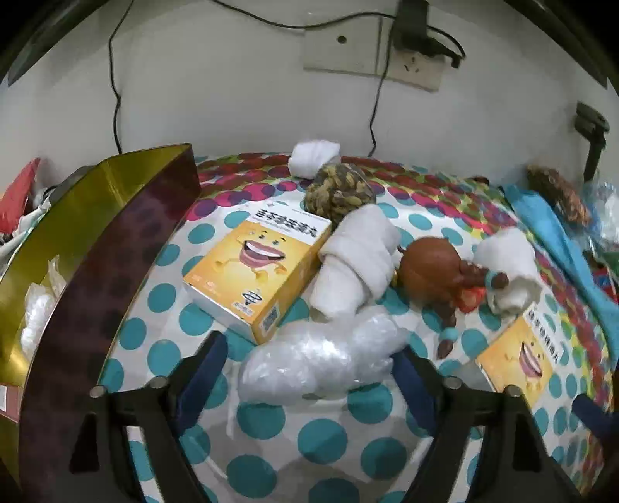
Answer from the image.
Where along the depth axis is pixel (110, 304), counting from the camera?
12 centimeters
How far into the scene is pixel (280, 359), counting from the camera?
9 centimeters
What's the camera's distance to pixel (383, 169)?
27 centimeters
